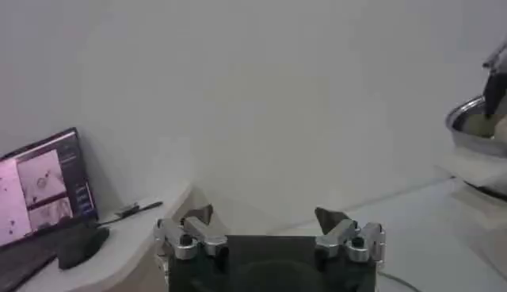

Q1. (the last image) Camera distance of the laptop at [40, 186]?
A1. About 0.684m

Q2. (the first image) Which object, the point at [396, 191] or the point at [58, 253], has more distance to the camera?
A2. The point at [396, 191]

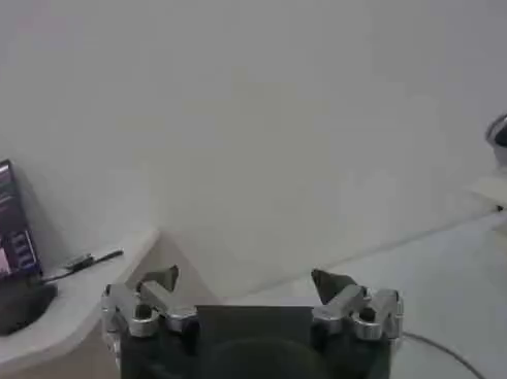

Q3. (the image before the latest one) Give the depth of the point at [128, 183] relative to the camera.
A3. About 0.714m

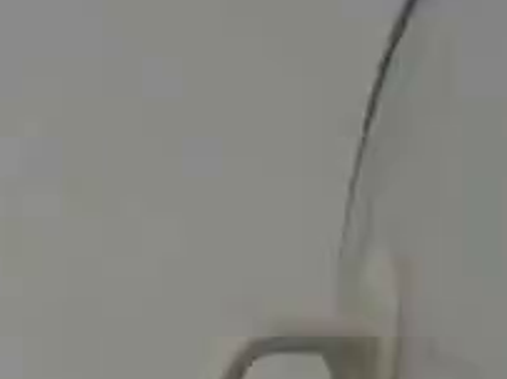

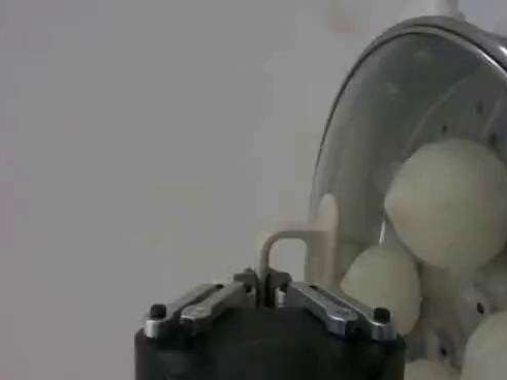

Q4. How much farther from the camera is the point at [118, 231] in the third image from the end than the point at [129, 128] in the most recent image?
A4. 0.222m

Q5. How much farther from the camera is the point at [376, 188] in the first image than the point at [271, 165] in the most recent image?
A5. 0.146m

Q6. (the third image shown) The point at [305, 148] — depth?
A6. About 0.542m

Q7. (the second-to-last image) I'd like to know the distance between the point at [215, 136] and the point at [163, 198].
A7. About 0.054m

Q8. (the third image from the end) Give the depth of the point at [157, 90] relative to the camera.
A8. About 0.616m

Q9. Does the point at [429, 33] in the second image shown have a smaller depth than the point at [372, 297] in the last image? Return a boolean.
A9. False

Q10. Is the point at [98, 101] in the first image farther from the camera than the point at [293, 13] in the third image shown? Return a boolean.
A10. True

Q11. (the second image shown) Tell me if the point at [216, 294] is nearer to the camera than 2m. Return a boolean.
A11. True

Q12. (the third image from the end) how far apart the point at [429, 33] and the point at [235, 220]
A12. About 0.467m

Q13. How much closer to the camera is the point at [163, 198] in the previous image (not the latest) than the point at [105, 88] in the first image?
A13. 0.100m

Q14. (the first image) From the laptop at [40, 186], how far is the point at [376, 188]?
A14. About 0.871m

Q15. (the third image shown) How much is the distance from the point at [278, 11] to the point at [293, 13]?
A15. About 0.010m

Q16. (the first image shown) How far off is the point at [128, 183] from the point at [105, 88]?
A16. About 0.256m

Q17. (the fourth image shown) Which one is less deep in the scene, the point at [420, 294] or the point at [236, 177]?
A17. The point at [420, 294]

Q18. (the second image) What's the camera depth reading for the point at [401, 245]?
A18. About 0.665m

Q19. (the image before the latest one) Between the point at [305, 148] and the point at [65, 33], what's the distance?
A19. About 0.176m

